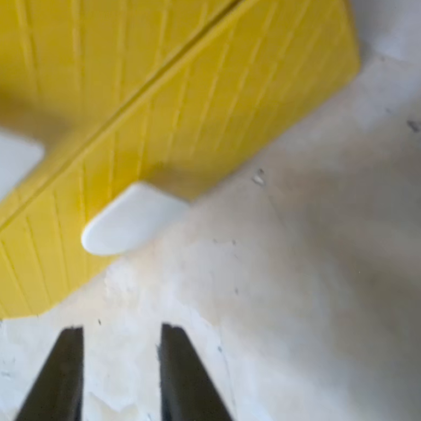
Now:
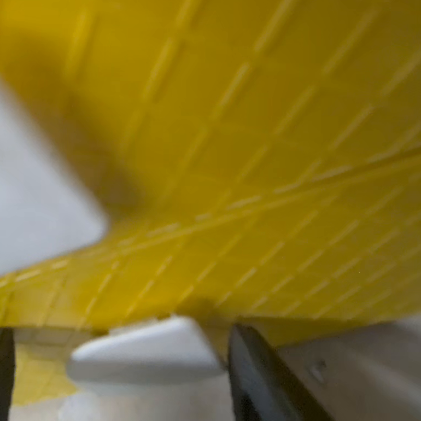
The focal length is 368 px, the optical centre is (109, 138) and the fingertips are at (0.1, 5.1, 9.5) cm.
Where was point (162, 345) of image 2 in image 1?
[134, 208]
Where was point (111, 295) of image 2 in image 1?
[90, 190]
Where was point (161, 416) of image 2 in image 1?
[169, 250]
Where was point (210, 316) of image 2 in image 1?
[167, 173]
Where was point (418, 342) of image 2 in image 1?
[318, 128]
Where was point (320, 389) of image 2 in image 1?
[262, 188]
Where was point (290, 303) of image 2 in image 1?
[213, 143]
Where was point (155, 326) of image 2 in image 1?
[119, 198]
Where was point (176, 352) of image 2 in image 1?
[149, 205]
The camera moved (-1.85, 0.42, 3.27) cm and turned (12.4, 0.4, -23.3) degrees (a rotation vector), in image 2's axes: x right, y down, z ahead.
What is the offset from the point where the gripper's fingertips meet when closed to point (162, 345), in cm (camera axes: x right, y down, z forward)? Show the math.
Match in image 1: (134, 208)
Lens distortion: small
Without the rotation = (134, 208) rotated by (-12.4, -0.4, 23.3) degrees = (85, 297)
Disparity in x = 85 - 162 = -77 px
Pixels from centre = 85 - 109 = -24 px
Depth = (focal length × move right - pixels from centre × move ahead) / disparity = (368 × (-1.85) - (-24) × 3.27) / (-77) = (-680.8 - (-78.48)) / (-77) = -602.32 / (-77) = 7.8 cm
Right of the camera ≈ 1.1 cm
Down from the camera ≈ 4.1 cm
From the fingertips = (right, down, depth) - fingertips = (1.1, 4.1, 7.8) - (0.1, 5.1, 9.5) = (1.0, -1.0, -1.7) cm
Is that point where the fingertips would close? maybe
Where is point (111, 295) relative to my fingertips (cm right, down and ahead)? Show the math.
Match in image 1: (90, 190)
Lens distortion: small
Without the rotation = (90, 190) rotated by (-12.4, -0.4, 23.3) degrees = (50, 260)
Disparity in x = 50 - 111 = -61 px
Pixels from centre = 50 - 109 = -59 px
Depth = (focal length × move right - pixels from centre × move ahead) / disparity = (368 × (-1.85) - (-59) × 3.27) / (-61) = (-680.8 - (-192.93)) / (-61) = -487.87 / (-61) = 8.0 cm
Right of the camera ≈ 0.0 cm
Down from the camera ≈ 3.2 cm
From the fingertips = (right, down, depth) - fingertips = (0.0, 3.2, 8.0) - (0.1, 5.1, 9.5) = (-0.1, -1.9, -1.5) cm
Is that point where the fingertips would close? no
